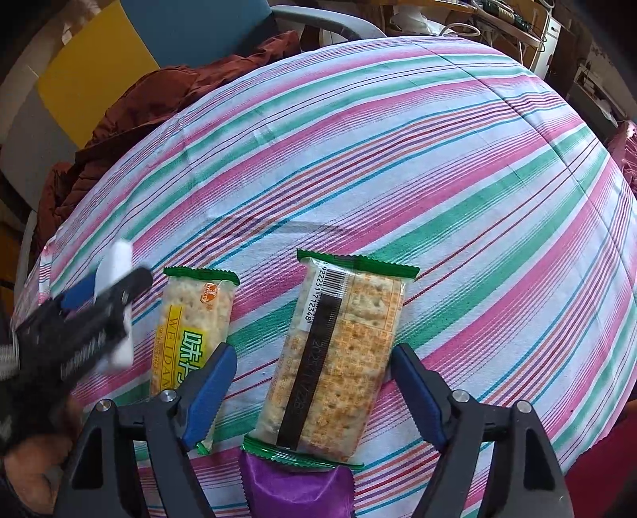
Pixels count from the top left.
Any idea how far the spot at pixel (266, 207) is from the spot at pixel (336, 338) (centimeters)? 9.7 cm
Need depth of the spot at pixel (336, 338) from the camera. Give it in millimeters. 105 mm
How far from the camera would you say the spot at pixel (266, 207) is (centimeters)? 15.5 cm
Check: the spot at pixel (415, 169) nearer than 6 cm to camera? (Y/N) N
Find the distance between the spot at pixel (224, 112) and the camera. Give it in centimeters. 19.7 cm
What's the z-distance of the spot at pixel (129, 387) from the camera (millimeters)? 138 mm
